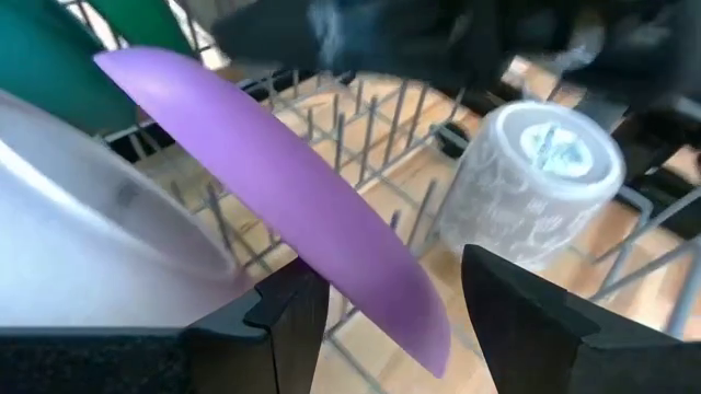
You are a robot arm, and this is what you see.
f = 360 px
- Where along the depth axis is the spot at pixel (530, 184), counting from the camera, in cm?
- Around 19.1 cm.
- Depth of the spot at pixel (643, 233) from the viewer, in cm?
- Around 36.0 cm.
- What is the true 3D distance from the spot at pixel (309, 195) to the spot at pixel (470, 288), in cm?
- Around 5.0 cm.
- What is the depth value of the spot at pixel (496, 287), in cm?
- Around 8.0 cm.
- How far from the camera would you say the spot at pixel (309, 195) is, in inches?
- Around 3.7 in.
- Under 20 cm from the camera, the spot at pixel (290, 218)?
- Yep.
